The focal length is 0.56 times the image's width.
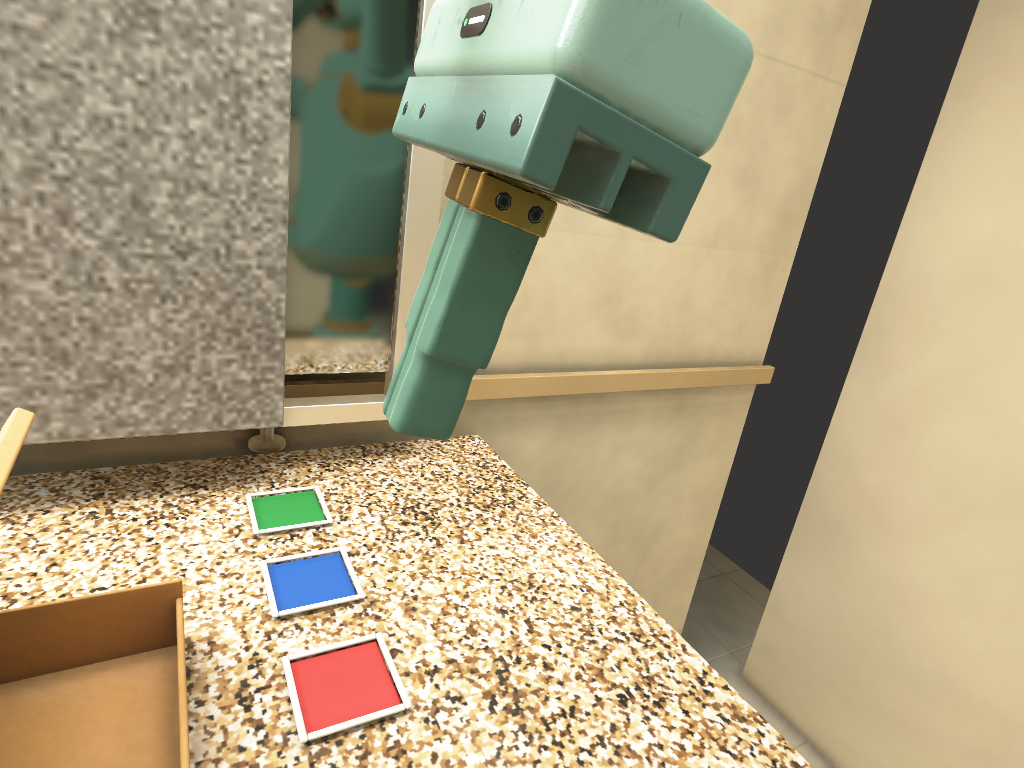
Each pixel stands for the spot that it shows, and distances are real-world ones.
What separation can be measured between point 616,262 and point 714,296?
9.64 inches

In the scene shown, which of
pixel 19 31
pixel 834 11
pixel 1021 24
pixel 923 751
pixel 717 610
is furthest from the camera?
pixel 717 610

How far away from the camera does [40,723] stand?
36.9 centimetres

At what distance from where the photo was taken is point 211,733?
38.2 cm

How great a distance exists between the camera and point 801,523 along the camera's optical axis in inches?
60.43

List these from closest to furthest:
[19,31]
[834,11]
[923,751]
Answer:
[19,31], [834,11], [923,751]

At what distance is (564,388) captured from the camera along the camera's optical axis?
3.092 ft

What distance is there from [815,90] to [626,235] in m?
0.441

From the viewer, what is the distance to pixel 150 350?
0.543 meters

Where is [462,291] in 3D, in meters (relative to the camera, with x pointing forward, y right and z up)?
(0.172, -0.014, 0.027)

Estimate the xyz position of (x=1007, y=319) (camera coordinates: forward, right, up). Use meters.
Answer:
(1.140, 0.956, 0.124)

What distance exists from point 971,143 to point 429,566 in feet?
4.398

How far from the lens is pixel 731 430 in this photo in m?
1.243

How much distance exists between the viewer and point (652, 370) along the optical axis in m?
1.034

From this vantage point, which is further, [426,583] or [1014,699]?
[1014,699]

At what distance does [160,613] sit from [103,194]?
337 mm

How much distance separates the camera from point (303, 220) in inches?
24.20

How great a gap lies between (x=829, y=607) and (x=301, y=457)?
137.1 centimetres

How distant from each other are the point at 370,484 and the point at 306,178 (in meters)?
0.345

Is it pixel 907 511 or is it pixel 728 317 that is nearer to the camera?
pixel 728 317

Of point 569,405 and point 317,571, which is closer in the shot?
point 317,571

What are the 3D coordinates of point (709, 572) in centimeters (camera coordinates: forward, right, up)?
(219.8, 73.4, -70.1)

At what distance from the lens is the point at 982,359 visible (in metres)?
1.178
